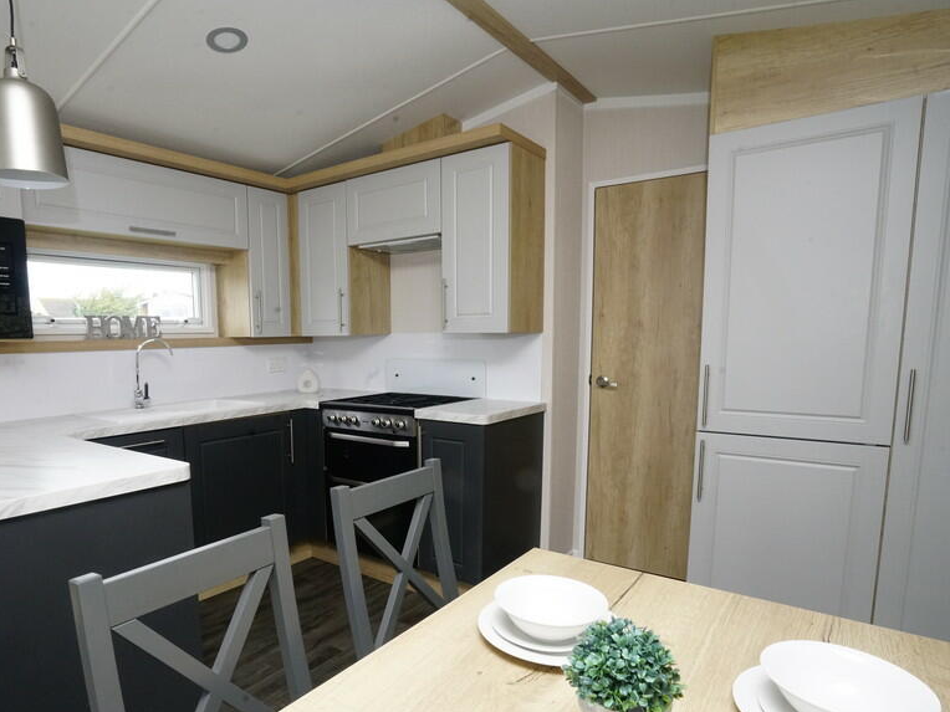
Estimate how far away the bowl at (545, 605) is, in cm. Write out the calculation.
Edges: (493, 604), (609, 604)
Real span ≈ 18.3 cm
Apparent span = 609 − 493 = 116 px
Focal length ≈ 570 px
Depth = focal length × real span ÷ apparent span = 570 × 18.3 ÷ 116 = 89.9 cm
